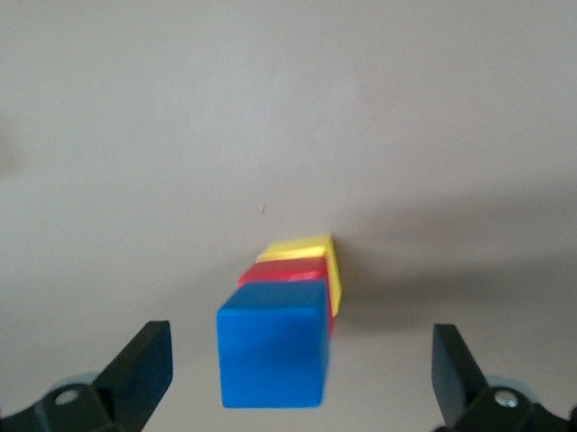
Query: Left or right of the claw is the red cube at (290, 275)?
Result: left
Query: How far sideways, vertically and forward or back is the blue cube at (275, 357) from the tool tip in centimeters? Round it.
Result: 2 left, 3 down and 4 forward
Query: Along the line the hand is pointing, how far ahead of the fingertips does the red cube at (290, 275) lie in centimeters? Round it. Digits only.
Result: 9
Query: Work out how far the yellow cube at (306, 251) is from the camera's viewpoint. I need it in centimeters. Round it. Digits only.
Result: 31
Query: What is the lateral distance, with direction, from the gripper tips to the yellow cube at (306, 251) in centimeters? Round it.
Result: 1 left
